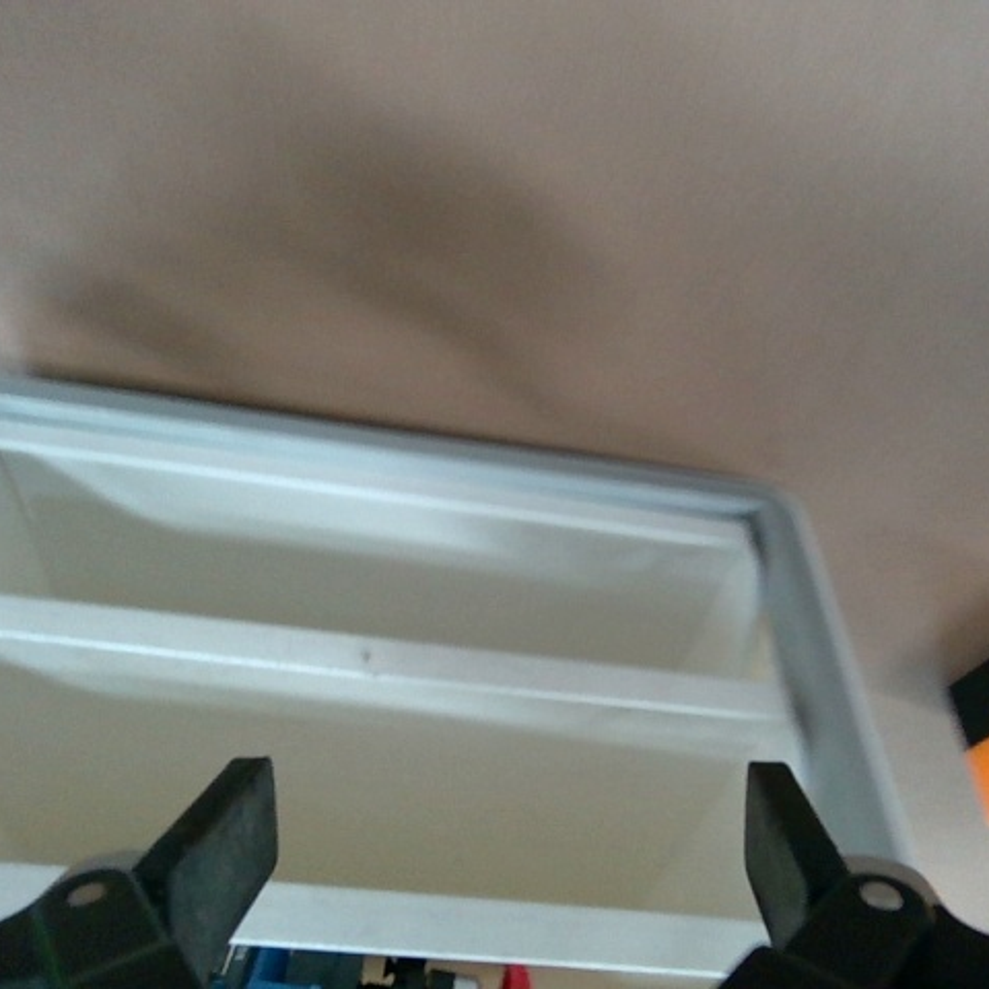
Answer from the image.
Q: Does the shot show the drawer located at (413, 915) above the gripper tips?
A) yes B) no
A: B
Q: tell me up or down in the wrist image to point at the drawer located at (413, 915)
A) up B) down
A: B
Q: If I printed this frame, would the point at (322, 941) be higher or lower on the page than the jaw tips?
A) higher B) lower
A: B
